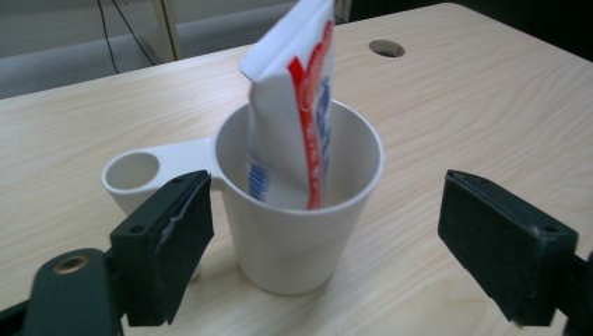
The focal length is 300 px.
**Question:** The surface at (48, 135): how much farther than the surface at (52, 247) (cm)?
**Answer:** 6.2 centimetres

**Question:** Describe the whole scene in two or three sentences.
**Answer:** A white cup-shaped container with a smaller round holder attached to its side stands on a light wood-grain table. A white packet with red and blue markings sticks up out of the larger container. Dark gripper fingers are on either side of it, and the tabletop has a round hole near the far edge.

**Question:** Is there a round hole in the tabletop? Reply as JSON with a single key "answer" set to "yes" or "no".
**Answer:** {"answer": "yes"}

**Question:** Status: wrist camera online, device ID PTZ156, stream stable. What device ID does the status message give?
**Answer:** The device ID is PTZ156.

